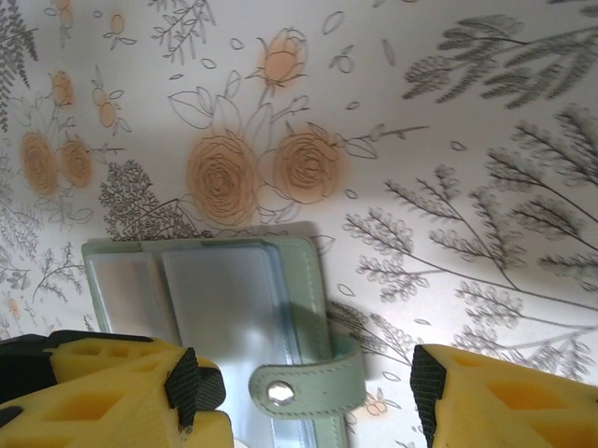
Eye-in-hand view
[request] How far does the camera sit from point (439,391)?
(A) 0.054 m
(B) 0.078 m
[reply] B
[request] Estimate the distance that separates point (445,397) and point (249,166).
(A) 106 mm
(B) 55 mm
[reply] A
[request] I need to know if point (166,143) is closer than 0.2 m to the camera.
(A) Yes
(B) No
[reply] A
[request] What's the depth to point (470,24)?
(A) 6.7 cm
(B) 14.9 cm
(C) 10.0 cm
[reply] C
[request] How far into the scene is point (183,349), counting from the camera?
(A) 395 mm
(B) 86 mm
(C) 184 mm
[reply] B
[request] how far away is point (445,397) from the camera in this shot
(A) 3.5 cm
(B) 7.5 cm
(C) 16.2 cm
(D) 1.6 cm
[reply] B
